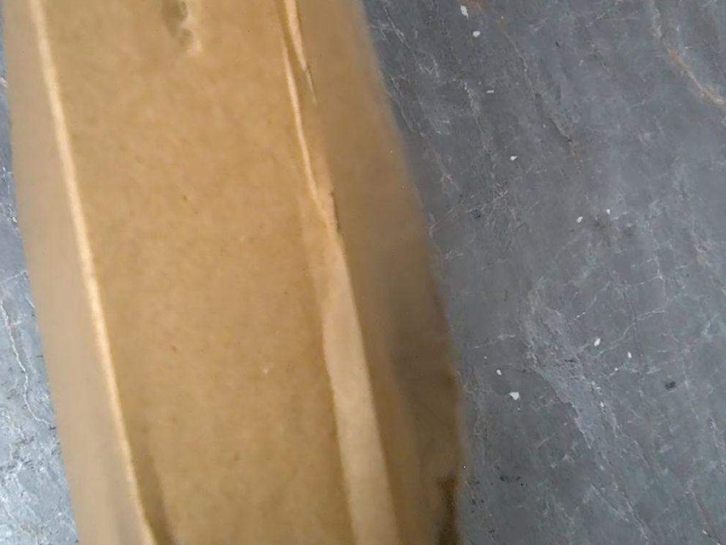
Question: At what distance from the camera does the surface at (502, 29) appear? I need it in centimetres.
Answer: around 33.2 cm

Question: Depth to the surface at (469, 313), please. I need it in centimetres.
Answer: around 29.1 cm

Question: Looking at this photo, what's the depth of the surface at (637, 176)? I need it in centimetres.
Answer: around 36.0 cm

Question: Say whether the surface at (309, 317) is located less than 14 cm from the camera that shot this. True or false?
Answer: true

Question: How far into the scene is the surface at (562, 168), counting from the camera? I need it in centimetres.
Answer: around 33.5 cm

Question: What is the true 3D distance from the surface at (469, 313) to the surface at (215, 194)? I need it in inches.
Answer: around 9.2 in

